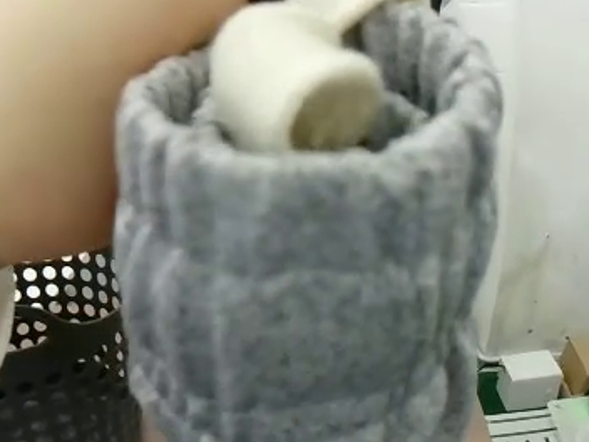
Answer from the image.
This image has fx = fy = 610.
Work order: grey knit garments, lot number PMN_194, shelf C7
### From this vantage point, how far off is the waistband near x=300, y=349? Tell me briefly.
Close to 0.06 meters.

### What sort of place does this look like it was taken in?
Indoors, beside a pale wall

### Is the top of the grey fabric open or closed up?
It is open at the top, with a rounded cream-coloured piece resting inside the opening.

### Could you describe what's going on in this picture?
A soft grey piece of ribbed or gathered fabric fills the middle of the view, with a rounded cream-coloured piece poking into its top. Behind it are a dark basket full of round holes on the left and some small boxes near a pale wall on the right. The close-up parts are rather blurry.

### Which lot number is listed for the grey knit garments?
PMN_194

